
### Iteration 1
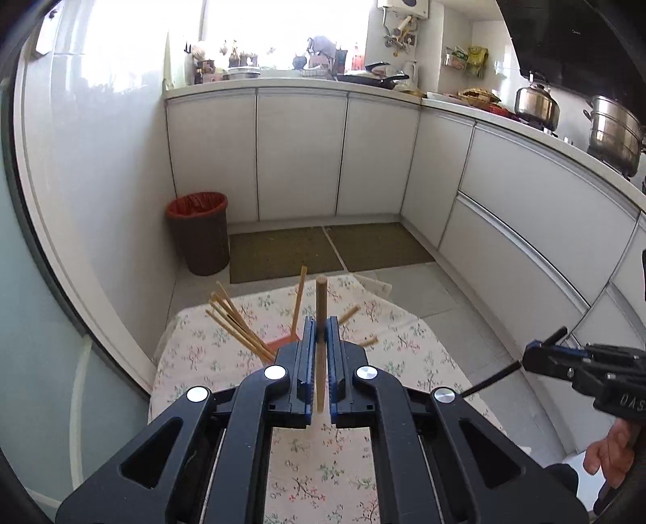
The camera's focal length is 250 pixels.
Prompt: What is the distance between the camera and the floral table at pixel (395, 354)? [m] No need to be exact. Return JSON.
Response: {"estimate_m": 0.48}


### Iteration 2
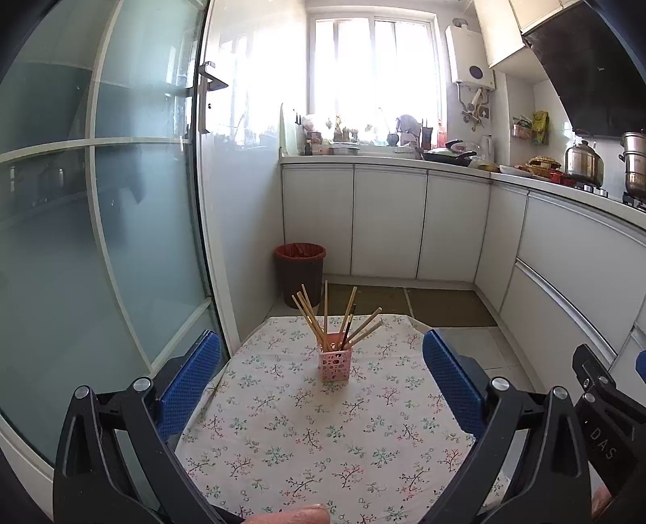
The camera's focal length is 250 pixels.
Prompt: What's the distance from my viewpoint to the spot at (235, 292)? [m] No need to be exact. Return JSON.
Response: {"estimate_m": 0.91}


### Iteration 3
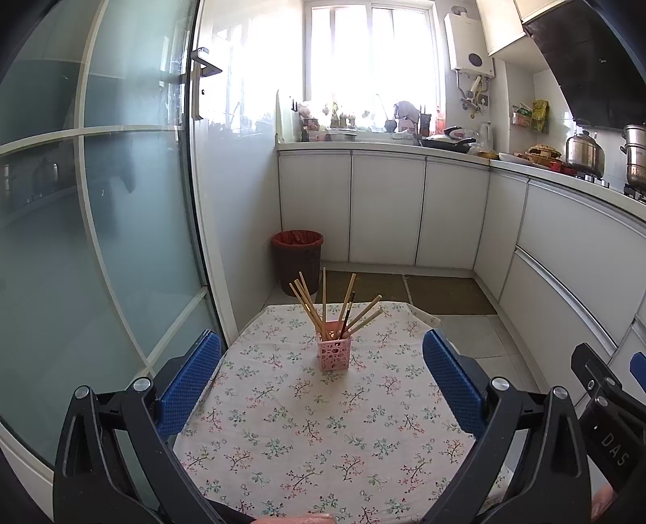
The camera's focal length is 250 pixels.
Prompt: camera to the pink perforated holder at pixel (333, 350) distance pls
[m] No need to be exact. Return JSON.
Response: {"estimate_m": 0.53}

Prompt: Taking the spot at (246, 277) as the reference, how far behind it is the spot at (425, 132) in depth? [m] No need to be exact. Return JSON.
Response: {"estimate_m": 0.49}

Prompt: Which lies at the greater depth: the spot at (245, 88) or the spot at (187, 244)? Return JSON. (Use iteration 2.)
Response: {"estimate": "spot at (245, 88)"}

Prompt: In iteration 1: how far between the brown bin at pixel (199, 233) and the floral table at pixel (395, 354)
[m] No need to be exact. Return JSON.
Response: {"estimate_m": 0.80}

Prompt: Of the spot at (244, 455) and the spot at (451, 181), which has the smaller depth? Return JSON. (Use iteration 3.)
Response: {"estimate": "spot at (244, 455)"}

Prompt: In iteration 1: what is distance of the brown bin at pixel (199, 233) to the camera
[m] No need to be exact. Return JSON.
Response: {"estimate_m": 0.87}

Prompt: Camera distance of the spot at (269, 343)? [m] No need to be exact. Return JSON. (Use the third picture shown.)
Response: {"estimate_m": 0.64}

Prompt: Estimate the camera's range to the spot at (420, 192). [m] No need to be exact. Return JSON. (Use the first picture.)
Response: {"estimate_m": 1.20}

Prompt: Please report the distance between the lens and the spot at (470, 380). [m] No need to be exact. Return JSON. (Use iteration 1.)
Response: {"estimate_m": 0.68}

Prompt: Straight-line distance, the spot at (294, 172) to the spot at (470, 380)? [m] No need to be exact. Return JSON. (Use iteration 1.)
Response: {"estimate_m": 1.13}

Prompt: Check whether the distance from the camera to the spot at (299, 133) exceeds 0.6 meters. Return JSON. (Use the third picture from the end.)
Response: {"estimate": true}

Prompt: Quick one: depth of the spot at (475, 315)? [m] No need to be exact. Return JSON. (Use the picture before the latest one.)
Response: {"estimate_m": 1.20}

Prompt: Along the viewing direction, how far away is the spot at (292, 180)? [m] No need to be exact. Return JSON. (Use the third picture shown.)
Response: {"estimate_m": 1.32}

